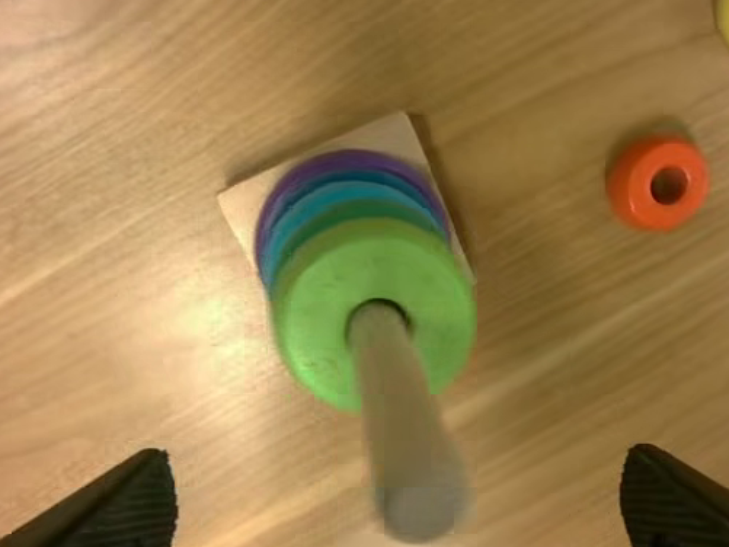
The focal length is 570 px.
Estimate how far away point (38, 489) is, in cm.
27.7
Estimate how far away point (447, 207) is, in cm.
26.0
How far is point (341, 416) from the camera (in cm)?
28.5
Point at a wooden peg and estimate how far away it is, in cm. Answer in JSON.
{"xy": [405, 440], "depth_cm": 9.2}
